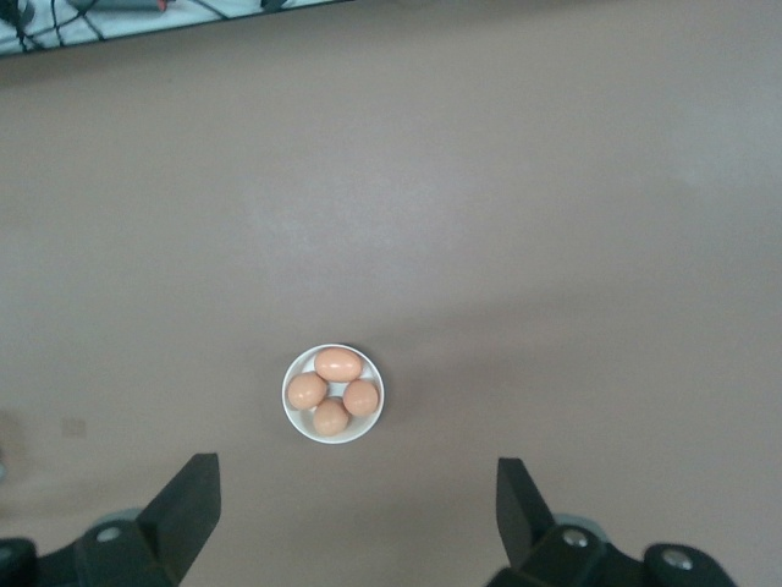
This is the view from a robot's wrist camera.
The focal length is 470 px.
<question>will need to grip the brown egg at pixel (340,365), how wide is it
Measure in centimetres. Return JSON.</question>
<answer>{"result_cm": 5.4}</answer>
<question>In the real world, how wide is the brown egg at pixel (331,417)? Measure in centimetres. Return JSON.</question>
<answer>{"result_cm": 3.9}</answer>
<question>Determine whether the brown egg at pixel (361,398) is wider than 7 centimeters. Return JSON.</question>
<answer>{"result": false}</answer>
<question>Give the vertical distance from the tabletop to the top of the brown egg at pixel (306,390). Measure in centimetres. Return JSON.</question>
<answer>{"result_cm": 5.2}</answer>
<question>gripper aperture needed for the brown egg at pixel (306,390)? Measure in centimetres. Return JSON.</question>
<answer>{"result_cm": 4.5}</answer>
